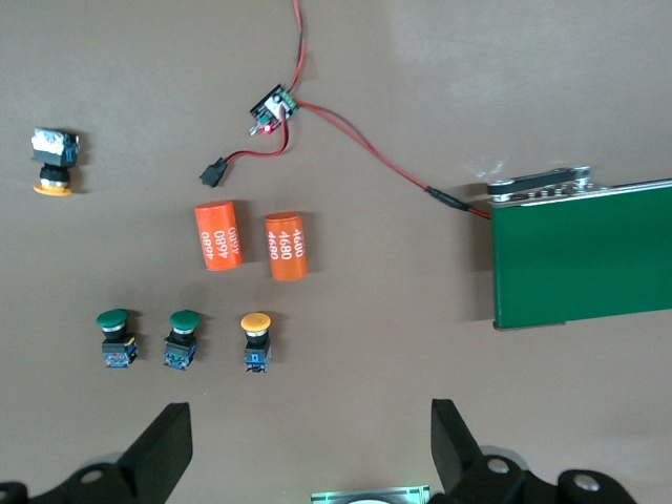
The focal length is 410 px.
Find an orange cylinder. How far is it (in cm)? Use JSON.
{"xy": [215, 217], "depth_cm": 48.8}
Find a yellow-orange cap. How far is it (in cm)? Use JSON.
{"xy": [255, 322], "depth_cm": 54.5}
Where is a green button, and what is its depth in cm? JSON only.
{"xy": [116, 317], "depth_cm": 55.8}
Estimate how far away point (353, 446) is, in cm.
63.7
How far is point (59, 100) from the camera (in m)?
0.49
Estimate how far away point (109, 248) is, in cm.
54.8
